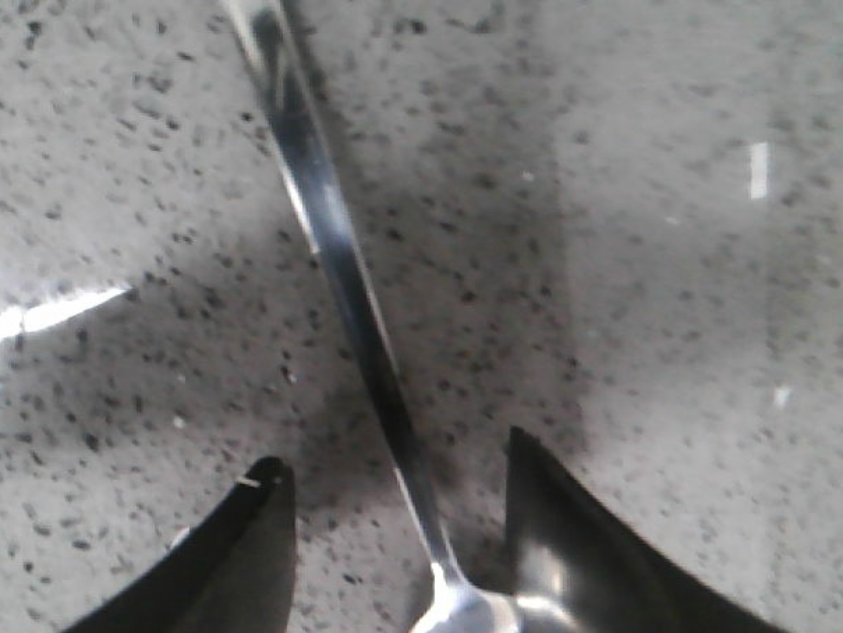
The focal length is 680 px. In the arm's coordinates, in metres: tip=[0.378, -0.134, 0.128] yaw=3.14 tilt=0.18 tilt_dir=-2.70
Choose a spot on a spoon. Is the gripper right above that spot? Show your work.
Spoon: at (473, 626)
Where the gripper would land: (393, 456)
Gap right in the picture ≈ 0.016 m
Gap up in the picture ≈ -0.039 m
Picture right, in the arm's axes = (cos(yaw), sin(yaw)) = (cos(3.14), sin(3.14)) = (-1.000, 0.002)
Picture up, in the arm's axes = (-sin(yaw), cos(yaw)) = (-0.002, -1.000)
Move = gap right · picture right + gap up · picture up = 0.016 · (-1.000, 0.002) + (-0.039) · (-0.002, -1.000) = (-0.016, 0.039) m
New position = tip + move = (0.378, -0.134) + (-0.016, 0.039) = (0.362, -0.095) m
Length of the move = √((-0.016)² + 0.039²) = 0.042 m
Lined up (within 0.02 m)? 0.042 ≥ 0.02, so no
